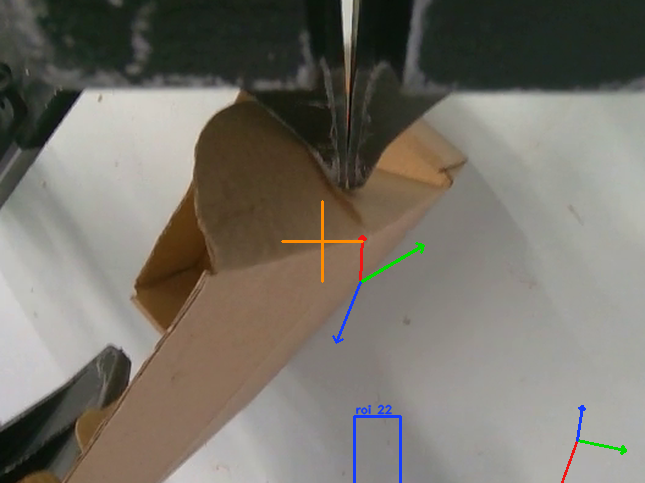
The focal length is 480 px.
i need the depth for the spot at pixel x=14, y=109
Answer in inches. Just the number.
14.8
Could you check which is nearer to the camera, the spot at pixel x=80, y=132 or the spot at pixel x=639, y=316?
spot at pixel x=639, y=316
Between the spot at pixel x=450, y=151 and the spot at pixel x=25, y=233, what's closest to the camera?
spot at pixel x=450, y=151
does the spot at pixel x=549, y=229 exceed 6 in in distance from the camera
Yes.
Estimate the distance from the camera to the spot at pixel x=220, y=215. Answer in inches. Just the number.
3.9
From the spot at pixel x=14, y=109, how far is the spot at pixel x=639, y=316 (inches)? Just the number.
17.2
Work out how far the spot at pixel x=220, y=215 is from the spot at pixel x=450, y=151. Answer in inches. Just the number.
6.2
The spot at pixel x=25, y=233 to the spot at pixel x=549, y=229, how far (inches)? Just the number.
16.9
